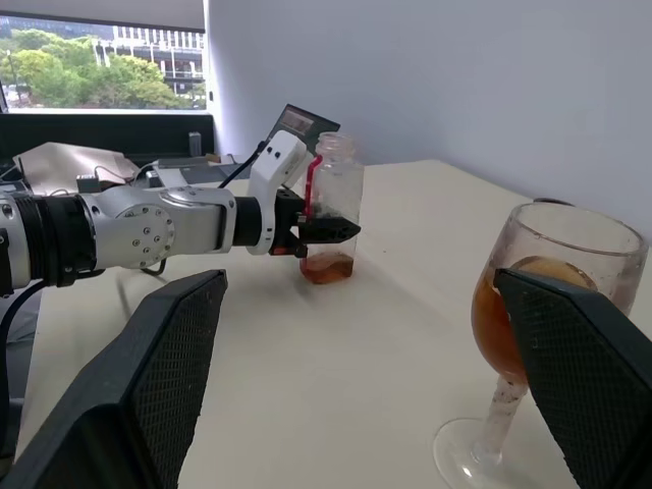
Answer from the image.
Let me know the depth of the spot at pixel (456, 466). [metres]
Around 0.257 metres
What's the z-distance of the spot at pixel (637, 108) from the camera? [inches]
Around 22.4 inches
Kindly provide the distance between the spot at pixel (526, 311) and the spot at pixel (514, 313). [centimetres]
Around 0.5 centimetres
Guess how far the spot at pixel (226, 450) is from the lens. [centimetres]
Around 25.7 centimetres
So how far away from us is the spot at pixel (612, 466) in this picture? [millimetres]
Around 65 millimetres
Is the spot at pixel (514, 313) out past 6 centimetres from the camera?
Yes
